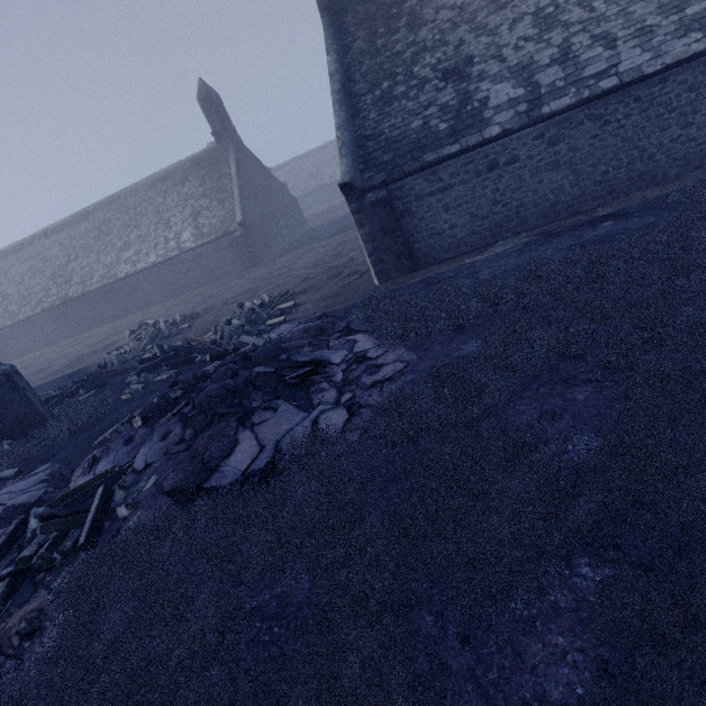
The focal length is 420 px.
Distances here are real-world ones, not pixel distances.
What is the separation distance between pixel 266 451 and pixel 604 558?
4.92 metres

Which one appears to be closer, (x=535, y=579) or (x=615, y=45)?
(x=535, y=579)

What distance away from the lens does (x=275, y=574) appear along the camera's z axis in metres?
4.33

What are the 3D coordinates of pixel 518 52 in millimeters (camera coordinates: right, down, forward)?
(4816, -8656, 12051)

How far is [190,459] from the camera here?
295 inches

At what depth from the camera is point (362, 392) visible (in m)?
7.45

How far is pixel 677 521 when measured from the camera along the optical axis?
3.06 metres

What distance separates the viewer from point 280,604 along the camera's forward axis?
4313 mm

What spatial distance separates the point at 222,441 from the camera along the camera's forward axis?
717 centimetres

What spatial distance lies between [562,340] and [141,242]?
35.4m

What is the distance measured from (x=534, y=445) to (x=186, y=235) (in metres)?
32.9

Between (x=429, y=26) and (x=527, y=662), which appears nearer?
(x=527, y=662)

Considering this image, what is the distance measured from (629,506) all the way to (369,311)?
7.83 meters

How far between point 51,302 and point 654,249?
4197 centimetres

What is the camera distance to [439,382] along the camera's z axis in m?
6.09

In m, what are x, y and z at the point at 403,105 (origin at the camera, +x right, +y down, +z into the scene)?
(1.61, -7.68, 13.14)

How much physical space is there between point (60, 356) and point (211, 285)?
10.8m

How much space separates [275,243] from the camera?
34.8 m

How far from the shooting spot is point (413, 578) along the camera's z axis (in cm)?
373

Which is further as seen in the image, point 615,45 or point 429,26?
point 429,26

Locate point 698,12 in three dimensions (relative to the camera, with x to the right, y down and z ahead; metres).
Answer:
(8.77, -8.60, 10.27)

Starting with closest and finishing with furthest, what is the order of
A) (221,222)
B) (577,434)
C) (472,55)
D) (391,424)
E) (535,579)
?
(535,579)
(577,434)
(391,424)
(472,55)
(221,222)

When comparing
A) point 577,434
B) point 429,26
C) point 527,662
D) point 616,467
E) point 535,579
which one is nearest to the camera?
point 527,662
